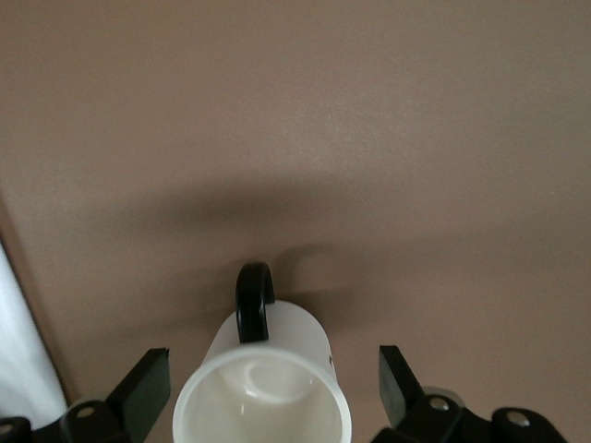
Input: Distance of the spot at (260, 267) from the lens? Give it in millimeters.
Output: Looks like 219 mm.
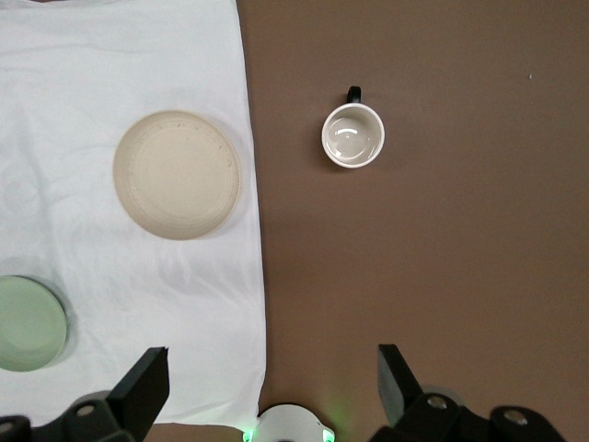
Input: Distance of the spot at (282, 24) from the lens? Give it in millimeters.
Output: Looks like 592 mm.
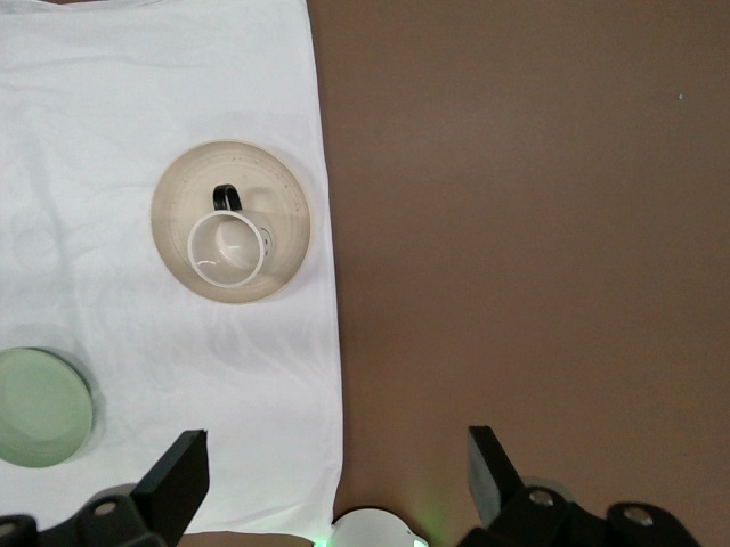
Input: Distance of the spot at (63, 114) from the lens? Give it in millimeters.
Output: Looks like 605 mm.
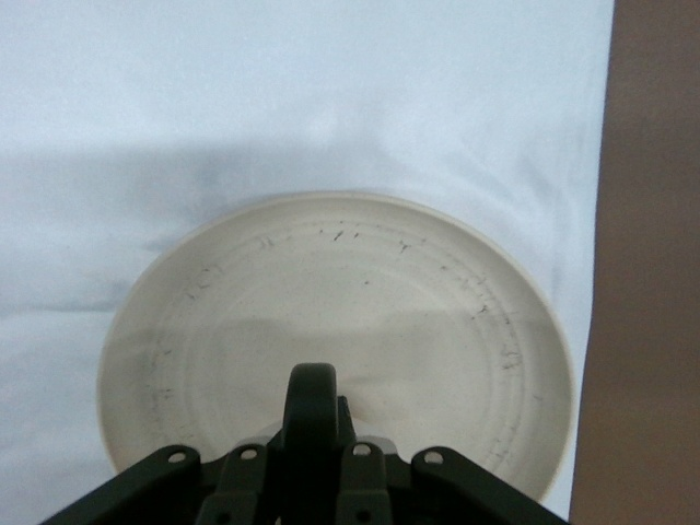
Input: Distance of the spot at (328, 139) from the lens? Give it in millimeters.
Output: Looks like 190 mm.
